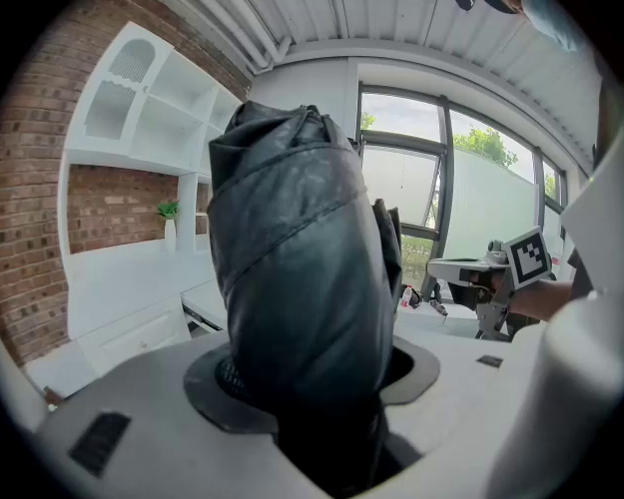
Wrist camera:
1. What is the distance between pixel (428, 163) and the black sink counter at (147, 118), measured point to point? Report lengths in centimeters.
I can't find the black sink counter in this picture.
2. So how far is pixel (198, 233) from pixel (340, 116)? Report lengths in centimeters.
approx. 157.0 centimeters
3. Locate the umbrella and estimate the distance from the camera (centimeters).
(300, 263), 5.4 centimeters
